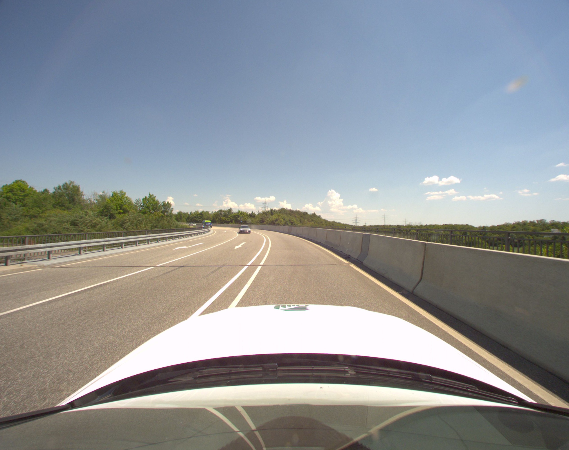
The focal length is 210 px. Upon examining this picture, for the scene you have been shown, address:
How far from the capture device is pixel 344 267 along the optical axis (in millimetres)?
7813

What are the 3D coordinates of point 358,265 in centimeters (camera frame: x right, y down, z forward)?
(263, 156, 800)

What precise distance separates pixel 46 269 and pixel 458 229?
15.0 metres

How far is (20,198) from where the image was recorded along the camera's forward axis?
6529cm

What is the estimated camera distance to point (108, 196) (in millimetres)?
74615

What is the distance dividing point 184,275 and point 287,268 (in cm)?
334

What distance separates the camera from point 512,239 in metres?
5.88

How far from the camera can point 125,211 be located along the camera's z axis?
223ft

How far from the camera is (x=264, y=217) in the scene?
7232cm

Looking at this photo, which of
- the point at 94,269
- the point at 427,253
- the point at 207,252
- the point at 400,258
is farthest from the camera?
the point at 207,252

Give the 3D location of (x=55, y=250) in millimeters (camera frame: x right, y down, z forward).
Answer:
(-9853, 1114, 9016)

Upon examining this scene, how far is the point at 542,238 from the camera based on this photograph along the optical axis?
16.9ft

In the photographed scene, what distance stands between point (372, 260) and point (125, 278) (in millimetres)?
7951

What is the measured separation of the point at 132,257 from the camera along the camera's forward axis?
35.0 feet

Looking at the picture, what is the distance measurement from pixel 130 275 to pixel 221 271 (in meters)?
2.72

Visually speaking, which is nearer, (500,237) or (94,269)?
(500,237)

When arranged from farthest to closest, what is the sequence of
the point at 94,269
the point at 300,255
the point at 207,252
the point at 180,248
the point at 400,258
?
the point at 180,248
the point at 207,252
the point at 300,255
the point at 94,269
the point at 400,258

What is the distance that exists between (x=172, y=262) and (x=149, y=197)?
7508 cm

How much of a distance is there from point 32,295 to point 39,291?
28 cm

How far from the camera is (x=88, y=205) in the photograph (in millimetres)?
79820

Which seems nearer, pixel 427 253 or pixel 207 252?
pixel 427 253

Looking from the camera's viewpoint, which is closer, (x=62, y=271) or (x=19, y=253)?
(x=62, y=271)

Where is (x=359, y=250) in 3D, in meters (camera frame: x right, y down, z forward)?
(3.08, 1.15, 9.20)
